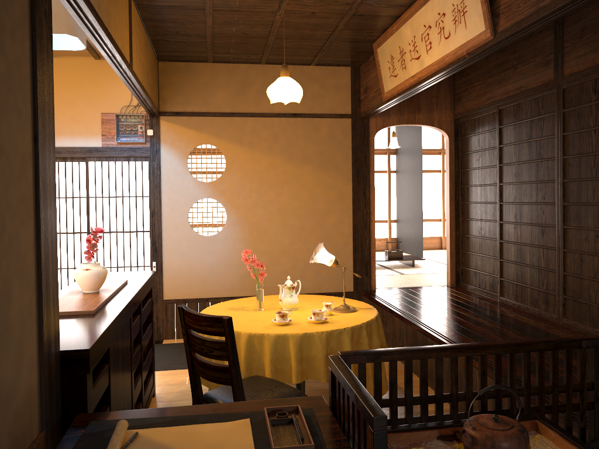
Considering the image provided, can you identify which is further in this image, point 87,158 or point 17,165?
point 87,158

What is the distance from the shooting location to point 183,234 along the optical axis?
5694mm

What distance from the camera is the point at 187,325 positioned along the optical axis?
2.75 m

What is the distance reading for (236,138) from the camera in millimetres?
5767

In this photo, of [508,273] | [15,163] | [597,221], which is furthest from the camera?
[508,273]

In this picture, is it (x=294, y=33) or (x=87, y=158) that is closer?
(x=294, y=33)

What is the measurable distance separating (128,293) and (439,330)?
8.12ft

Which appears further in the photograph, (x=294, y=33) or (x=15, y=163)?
(x=294, y=33)

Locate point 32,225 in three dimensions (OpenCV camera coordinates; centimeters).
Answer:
(-87, 5, 170)

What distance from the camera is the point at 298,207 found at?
19.3 feet

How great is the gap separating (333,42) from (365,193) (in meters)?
1.77

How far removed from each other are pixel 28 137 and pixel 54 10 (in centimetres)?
244

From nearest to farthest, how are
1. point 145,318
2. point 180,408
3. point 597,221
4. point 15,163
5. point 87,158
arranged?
1. point 15,163
2. point 180,408
3. point 145,318
4. point 597,221
5. point 87,158

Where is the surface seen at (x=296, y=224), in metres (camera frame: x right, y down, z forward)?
(-0.03, 0.17, 5.89)

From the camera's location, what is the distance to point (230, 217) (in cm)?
577

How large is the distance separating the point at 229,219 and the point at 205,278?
704 millimetres

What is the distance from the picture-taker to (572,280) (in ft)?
13.8

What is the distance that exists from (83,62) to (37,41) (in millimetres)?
4137

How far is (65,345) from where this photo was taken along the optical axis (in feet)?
6.52

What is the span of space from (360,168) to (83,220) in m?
4.07

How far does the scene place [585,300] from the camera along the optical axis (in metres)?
4.07

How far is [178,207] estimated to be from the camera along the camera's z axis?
5.68 metres

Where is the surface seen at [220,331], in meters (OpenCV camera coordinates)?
(-0.39, 0.60, 2.54)
